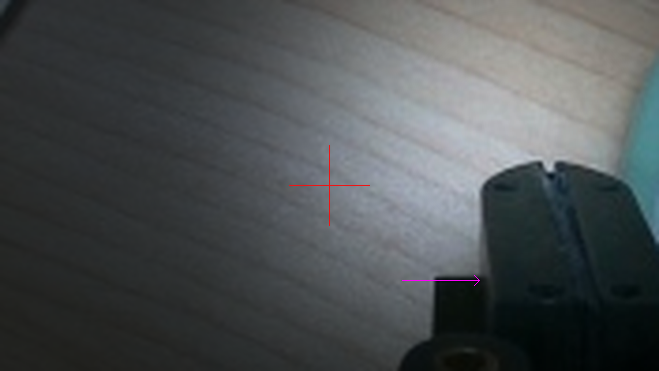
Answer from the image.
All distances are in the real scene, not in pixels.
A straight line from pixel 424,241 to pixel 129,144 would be 4.8 centimetres long.
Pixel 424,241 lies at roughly 12.0 centimetres from the camera.
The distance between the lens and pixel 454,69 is 12.7 centimetres.
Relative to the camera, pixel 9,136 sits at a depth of 13.4 centimetres.
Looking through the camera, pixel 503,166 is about 12.2 centimetres away.
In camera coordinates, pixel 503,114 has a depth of 12.4 centimetres.
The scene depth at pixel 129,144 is 13.1 centimetres.
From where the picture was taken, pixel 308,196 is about 12.4 centimetres away.
